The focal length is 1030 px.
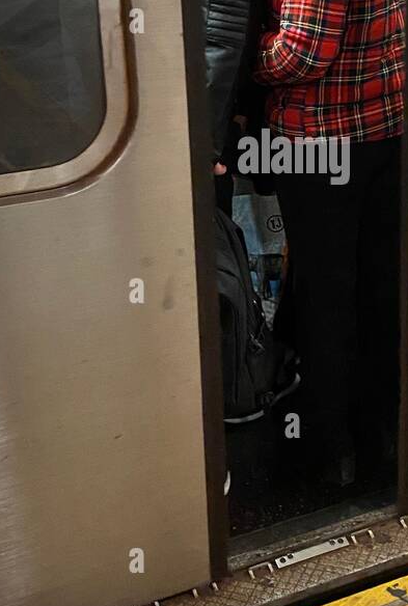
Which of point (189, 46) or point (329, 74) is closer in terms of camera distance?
point (189, 46)

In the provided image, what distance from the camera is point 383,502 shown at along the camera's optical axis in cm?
299

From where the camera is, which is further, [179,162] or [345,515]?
[345,515]

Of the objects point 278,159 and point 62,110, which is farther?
point 278,159

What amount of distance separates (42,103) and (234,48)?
68 centimetres

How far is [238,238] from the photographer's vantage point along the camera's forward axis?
302 centimetres

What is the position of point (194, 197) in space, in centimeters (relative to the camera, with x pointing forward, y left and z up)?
(230, 2, 24)

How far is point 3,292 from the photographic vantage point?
86.3 inches

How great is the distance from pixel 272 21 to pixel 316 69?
223 mm

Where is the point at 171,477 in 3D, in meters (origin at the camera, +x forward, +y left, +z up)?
(2.54, 0.07, -0.42)

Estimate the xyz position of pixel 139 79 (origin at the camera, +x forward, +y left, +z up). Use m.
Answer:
(2.14, 0.13, 0.47)

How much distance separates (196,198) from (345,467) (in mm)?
1211

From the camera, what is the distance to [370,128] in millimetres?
2787

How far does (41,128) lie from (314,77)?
879 millimetres

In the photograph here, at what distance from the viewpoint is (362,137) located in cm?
279

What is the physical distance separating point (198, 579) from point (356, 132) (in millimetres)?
1245

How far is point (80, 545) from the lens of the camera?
249 centimetres

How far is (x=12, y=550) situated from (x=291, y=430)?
1.16 meters

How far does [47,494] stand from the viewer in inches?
94.8

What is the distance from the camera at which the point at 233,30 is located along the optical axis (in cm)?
259

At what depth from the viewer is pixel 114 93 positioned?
2129 mm
